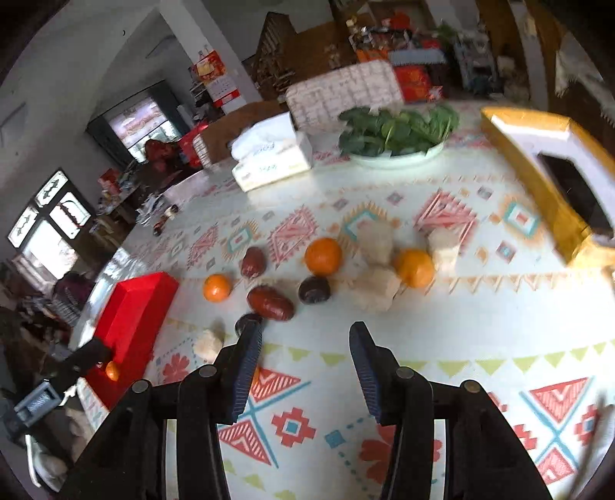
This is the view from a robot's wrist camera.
Width across the dark fruit at (314,290), please. (Unit: meters)
0.027 m
What's the straight distance from the dark fruit at (314,290) over to the tissue box at (263,167)? (Unit: meters)
0.280 m
Would you say the orange at (323,254) is wider than 0.02 m? True or false?
true
Is the tissue box at (263,167) farther from the camera than the dark fruit at (314,290), or is it the other way around?
the tissue box
I want to know how far the orange at (323,254) is from the camera. (Unit: meters)
0.205 m
